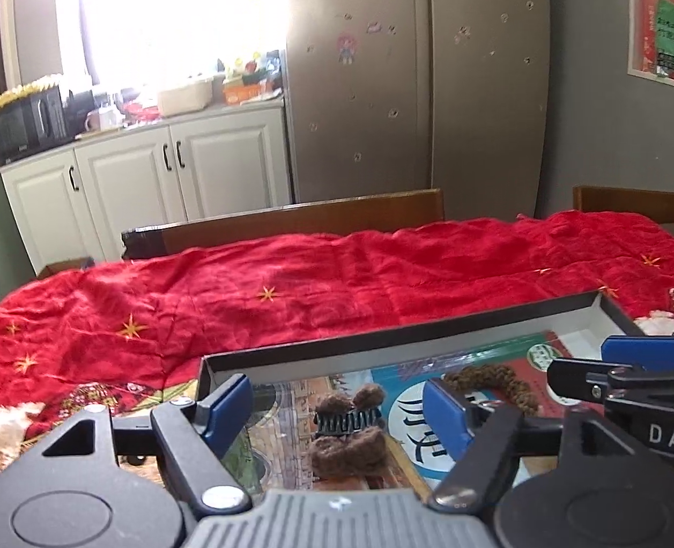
I need to know which of the shallow black-rimmed box seen at (400, 334) and the red cloth seen at (293, 289) is farther from the camera.
The red cloth
Figure out the depth difference between the point at (525, 133) and the closer brown scrunchie seen at (496, 383)
About 101.7 cm
What is the depth value of the point at (190, 261)?
About 42.6 cm
Find the depth of the point at (302, 101).
About 112.0 cm
Depth of the point at (345, 437) from the viewer?
About 20.4 cm
The point at (445, 26) closer than the point at (110, 498)? Answer yes or no.
No
